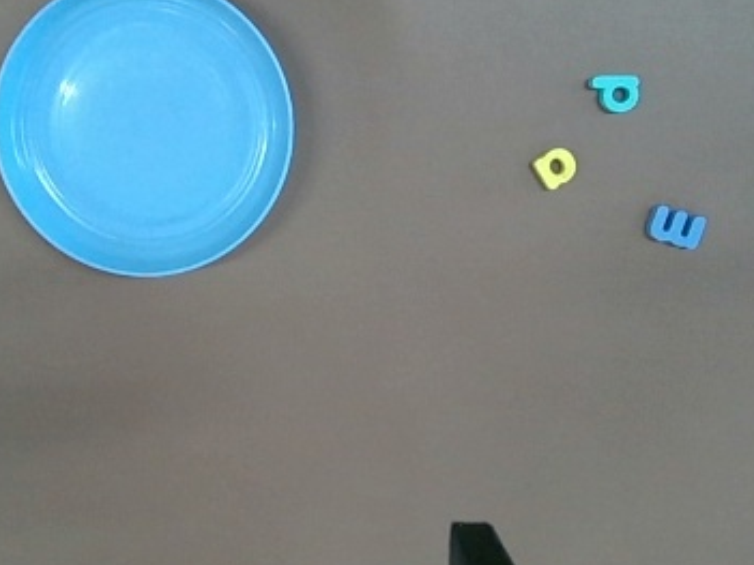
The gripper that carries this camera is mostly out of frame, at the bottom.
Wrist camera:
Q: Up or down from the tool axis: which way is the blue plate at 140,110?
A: up
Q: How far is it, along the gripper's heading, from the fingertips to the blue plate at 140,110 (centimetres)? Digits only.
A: 40.8
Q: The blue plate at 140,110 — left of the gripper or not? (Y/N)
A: Y
